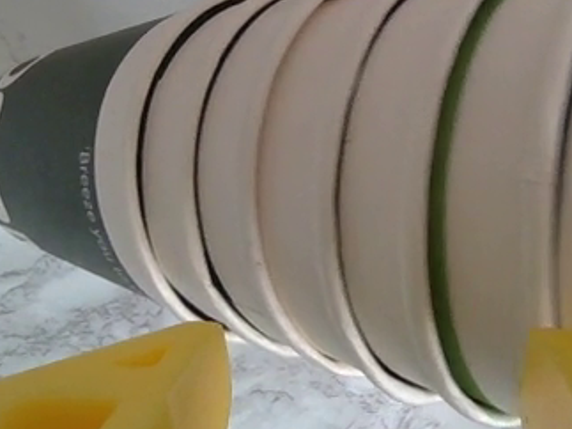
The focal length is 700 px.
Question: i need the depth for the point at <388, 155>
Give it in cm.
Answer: approximately 10.4 cm

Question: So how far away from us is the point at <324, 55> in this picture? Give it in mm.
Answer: approximately 118 mm

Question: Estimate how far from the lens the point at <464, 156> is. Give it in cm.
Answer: approximately 9.6 cm

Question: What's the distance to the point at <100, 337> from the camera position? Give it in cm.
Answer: approximately 27.3 cm

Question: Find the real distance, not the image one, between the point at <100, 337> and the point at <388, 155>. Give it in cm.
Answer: approximately 19.6 cm

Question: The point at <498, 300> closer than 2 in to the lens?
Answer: no

